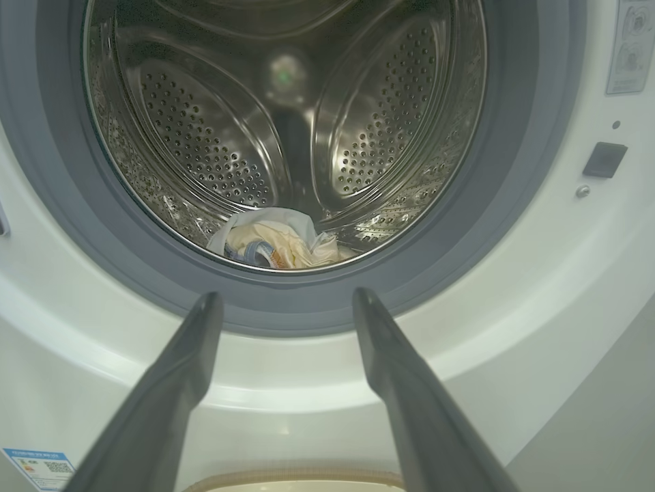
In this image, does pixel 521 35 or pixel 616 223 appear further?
pixel 616 223

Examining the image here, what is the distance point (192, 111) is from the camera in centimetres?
51.1

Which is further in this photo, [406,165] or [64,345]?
[406,165]

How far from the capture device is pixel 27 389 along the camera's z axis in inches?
10.04

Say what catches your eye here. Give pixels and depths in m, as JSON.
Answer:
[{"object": "drum", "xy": [202, 136], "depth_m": 0.529}]

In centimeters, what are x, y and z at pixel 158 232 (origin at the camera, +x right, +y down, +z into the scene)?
(-14.9, -1.2, 28.6)

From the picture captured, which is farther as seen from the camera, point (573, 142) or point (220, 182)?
point (220, 182)

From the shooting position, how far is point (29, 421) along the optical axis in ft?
0.914

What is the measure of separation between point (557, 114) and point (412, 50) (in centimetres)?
36.2

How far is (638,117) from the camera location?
21.7 centimetres

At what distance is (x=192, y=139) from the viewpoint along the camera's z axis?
531 millimetres

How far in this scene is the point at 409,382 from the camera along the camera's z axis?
7.3 centimetres

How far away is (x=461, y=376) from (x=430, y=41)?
461 mm

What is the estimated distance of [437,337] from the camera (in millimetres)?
299

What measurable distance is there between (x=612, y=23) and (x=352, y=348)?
0.273m

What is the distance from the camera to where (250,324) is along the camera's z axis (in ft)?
0.889

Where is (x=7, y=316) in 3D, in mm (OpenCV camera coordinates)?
(-234, 51, 217)

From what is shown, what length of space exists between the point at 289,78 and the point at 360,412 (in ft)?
1.476
